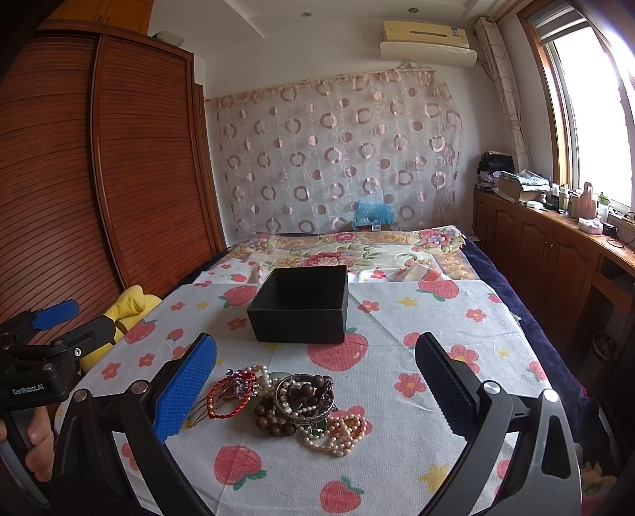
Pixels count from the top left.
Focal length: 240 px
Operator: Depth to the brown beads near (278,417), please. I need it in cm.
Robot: 20.3 cm
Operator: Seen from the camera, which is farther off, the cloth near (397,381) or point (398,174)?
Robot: point (398,174)
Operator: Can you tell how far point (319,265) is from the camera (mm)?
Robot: 1231 mm
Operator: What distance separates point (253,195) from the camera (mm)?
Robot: 2224 mm
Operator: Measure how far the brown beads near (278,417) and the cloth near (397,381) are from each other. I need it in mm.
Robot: 134 mm
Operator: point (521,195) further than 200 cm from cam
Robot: no
